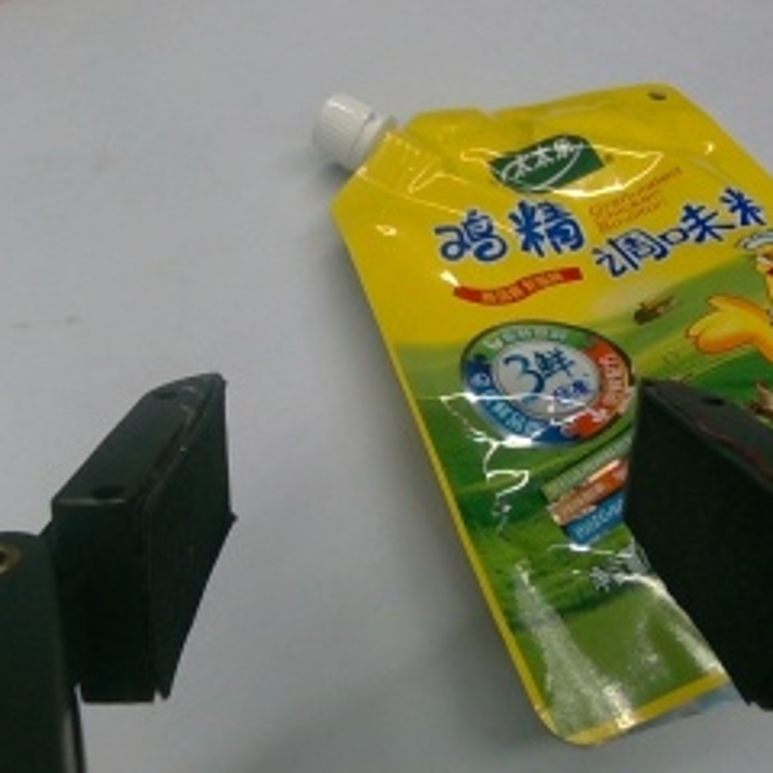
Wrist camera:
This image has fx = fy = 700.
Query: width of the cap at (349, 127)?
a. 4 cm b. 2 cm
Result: b
